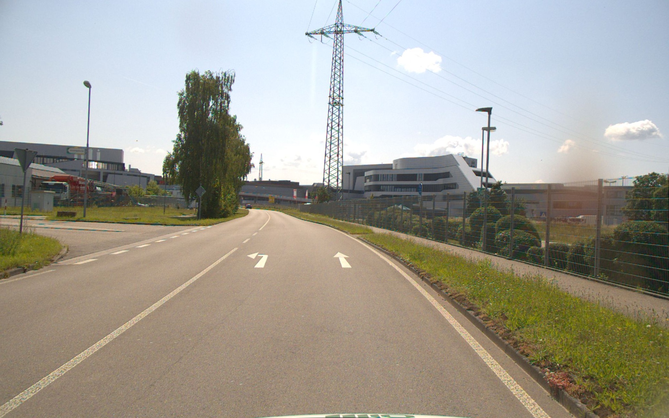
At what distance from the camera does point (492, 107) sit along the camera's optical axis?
20.4 meters

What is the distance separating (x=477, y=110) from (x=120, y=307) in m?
15.5

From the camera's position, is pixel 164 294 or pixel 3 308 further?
pixel 164 294

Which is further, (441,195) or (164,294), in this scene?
(441,195)

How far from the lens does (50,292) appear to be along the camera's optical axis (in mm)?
9853

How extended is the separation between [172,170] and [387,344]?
54.1m

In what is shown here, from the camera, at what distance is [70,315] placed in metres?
7.87

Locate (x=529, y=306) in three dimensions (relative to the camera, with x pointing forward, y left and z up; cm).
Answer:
(712, -240, -122)

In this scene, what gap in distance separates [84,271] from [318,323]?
305 inches

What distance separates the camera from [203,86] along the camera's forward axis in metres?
55.9

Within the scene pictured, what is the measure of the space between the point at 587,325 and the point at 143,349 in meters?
4.99

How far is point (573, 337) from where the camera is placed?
592 cm

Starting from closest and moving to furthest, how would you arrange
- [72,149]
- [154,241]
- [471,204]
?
[471,204] → [154,241] → [72,149]

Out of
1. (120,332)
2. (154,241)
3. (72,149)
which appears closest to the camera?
(120,332)

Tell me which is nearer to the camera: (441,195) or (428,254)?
(428,254)

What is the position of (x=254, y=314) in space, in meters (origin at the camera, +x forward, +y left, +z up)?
(8.00, 1.21, -1.47)

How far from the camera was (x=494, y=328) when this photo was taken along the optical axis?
267 inches

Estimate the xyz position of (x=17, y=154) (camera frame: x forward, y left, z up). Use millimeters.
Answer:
(18920, 10855, 1624)

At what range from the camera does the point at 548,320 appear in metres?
6.98

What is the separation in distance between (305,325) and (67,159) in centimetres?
3256

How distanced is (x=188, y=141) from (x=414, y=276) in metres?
47.6

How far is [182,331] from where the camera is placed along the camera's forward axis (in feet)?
22.6

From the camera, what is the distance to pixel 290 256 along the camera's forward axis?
17.4 meters
